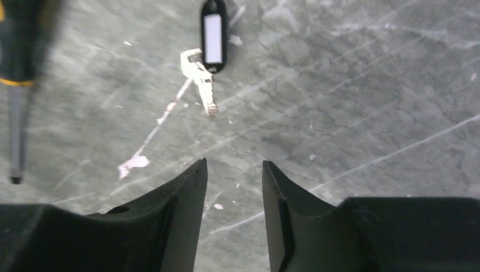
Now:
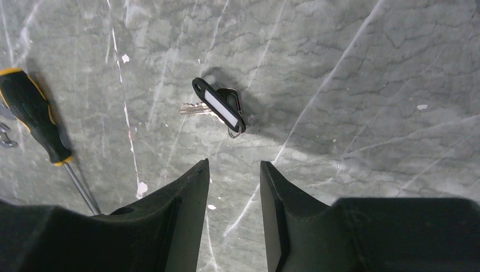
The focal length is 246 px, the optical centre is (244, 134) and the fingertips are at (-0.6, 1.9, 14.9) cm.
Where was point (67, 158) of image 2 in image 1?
[29, 80]
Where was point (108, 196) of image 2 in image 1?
[63, 151]
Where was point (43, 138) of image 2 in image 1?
[15, 40]
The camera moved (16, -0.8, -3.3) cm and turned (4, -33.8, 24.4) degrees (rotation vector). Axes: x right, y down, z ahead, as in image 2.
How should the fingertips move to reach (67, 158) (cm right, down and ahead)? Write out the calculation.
Match in image 1: (29, 80)
Lens distortion: small
With the camera's turn undone = (29, 80) rotated by (-4, 33.8, -24.4) degrees = (211, 153)
Shift in x = 211 − 67 = 144 px
Pixels from centre = 211 − 244 = -33 px
Depth = (focal length × move right − pixels from centre × move ahead) / shift = (246 × 16 − (-33) × (-3.3)) / 144 = (3936 − 108.9) / 144 = 3827.1 / 144 = 26.6 cm
Right of the camera ≈ -19.3 cm
Down from the camera ≈ 2.6 cm
Offset = (right, down, depth) − fingertips = (-19.3, 2.6, 26.6) − (-0.6, 1.9, 14.9) = (-18.7, 0.7, 11.7) cm
If I closed now, would that point be between the fingertips? no
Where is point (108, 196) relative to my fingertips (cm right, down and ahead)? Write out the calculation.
Match in image 1: (63, 151)
Lens distortion: small
With the camera's turn undone = (63, 151) rotated by (-4, 33.8, -24.4) degrees = (250, 197)
Shift in x = 250 − 108 = 142 px
Pixels from centre = 250 − 244 = 6 px
Depth = (focal length × move right − pixels from centre × move ahead) / shift = (246 × 16 − 6 × (-3.3)) / 142 = (3936 − (-19.8)) / 142 = 3955.8 / 142 = 27.9 cm
Right of the camera = (x − centre x) × depth / focal length = (108 − 244) × 27.9 / 246 = -15.4 cm
Down from the camera = (y − centre y) × depth / focal length = (196 − 134) × 27.9 / 246 = 7.0 cm
Offset = (right, down, depth) − fingertips = (-15.4, 7.0, 27.9) − (-0.6, 1.9, 14.9) = (-14.8, 5.1, 13.0) cm
If I closed now, would that point be between the fingertips? no
